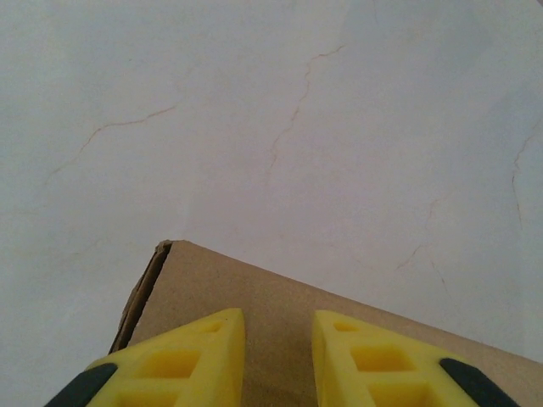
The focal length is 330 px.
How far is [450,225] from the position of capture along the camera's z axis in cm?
32.6

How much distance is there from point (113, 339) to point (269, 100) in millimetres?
255

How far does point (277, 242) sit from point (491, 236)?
22.0cm

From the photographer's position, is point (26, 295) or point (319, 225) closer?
point (26, 295)

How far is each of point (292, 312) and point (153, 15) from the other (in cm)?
37.8

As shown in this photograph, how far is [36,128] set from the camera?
27.8 centimetres

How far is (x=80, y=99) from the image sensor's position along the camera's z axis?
0.980 feet

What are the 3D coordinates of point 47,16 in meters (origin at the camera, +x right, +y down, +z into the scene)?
(-0.225, -0.187, 0.331)

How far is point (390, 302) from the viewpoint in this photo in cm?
27.9

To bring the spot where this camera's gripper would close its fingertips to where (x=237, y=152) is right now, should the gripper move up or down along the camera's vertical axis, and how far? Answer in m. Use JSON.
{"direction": "up", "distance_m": 0.082}

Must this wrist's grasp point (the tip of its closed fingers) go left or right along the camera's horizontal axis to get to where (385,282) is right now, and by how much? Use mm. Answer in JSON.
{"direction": "right", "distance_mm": 96}

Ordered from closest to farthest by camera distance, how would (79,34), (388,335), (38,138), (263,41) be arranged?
1. (388,335)
2. (38,138)
3. (79,34)
4. (263,41)

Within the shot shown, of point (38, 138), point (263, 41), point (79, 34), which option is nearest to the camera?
point (38, 138)

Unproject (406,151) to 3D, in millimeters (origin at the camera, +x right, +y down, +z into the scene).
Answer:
(144, -55, 354)

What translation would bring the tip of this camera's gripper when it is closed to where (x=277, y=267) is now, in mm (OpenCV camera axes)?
(3, 18, 178)

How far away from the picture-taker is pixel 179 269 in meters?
0.102

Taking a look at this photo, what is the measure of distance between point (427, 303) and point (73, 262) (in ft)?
0.936

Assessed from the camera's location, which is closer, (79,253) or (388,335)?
(388,335)

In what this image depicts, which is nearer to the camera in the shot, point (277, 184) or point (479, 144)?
point (277, 184)

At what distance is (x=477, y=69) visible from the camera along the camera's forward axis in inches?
17.48

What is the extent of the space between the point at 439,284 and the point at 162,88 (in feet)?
1.037

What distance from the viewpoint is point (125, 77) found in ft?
1.046

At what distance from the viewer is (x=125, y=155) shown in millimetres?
285

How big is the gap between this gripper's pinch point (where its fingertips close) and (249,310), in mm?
10

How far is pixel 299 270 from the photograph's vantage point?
27.4cm

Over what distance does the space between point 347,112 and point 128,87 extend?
22.3cm

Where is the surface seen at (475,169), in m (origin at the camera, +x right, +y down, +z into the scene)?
(0.224, -0.037, 0.365)
